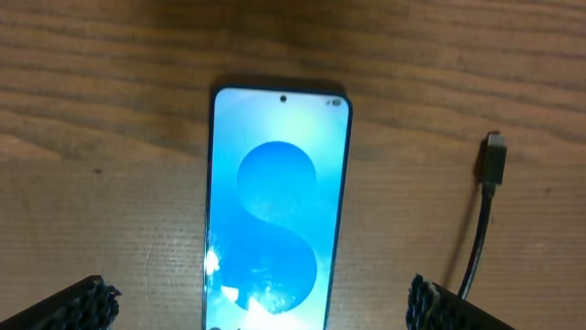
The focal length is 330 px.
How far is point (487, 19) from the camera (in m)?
0.180
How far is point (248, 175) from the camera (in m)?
0.178
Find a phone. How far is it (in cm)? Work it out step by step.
Position in the image: (280, 127)
Endpoints: (206, 217), (337, 224)
Size in pixels = √((337 - 206)² + (224 - 217)²) = 131 px
Actual size ≈ 7.4 cm
Distance from the camera = focal length × actual size / size in pixels = 330 × 7.4 / 131 = 18.6 cm
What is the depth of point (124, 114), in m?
0.176
